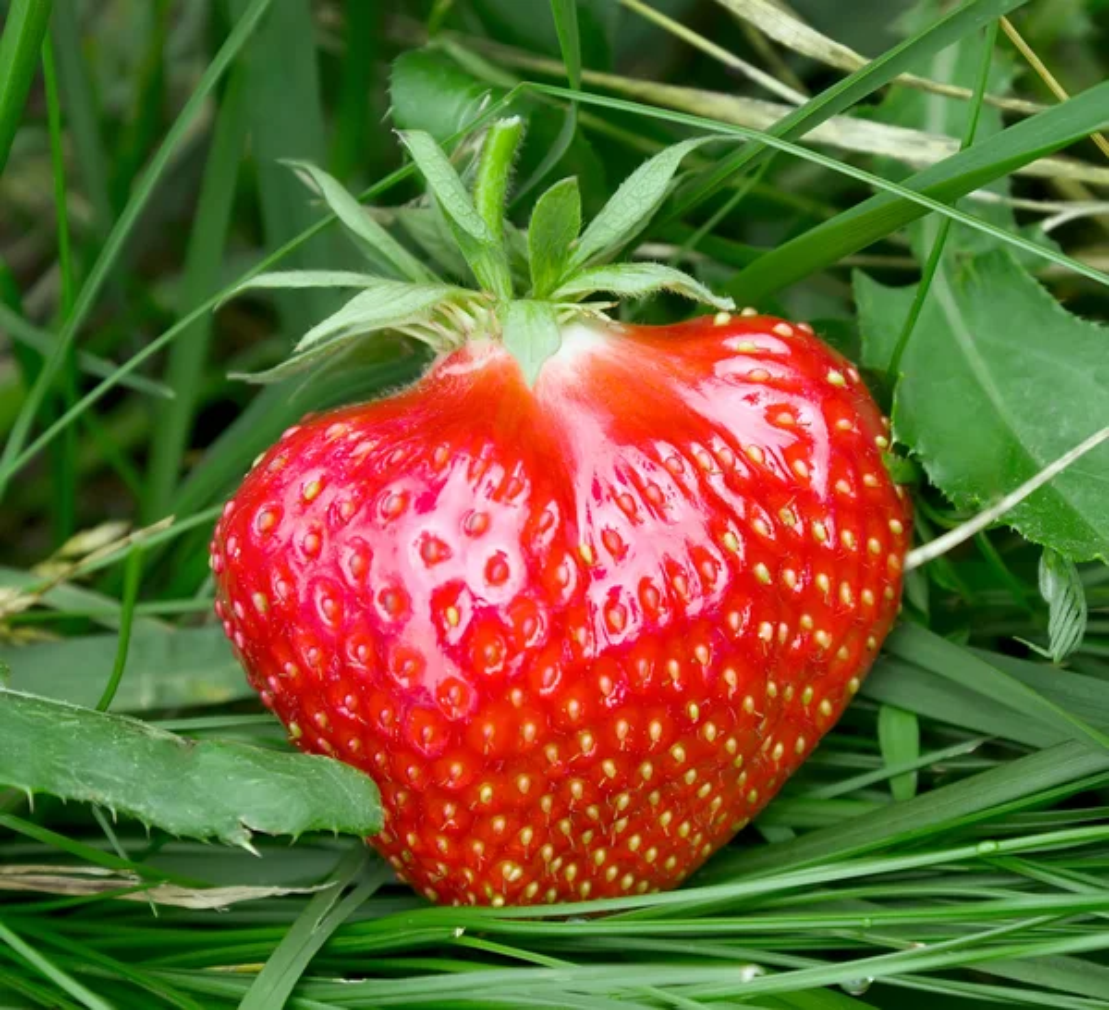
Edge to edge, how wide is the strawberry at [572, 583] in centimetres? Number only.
4.5
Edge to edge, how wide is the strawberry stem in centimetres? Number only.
0.2
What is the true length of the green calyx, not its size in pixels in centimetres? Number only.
3.5
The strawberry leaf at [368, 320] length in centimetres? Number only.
1.7
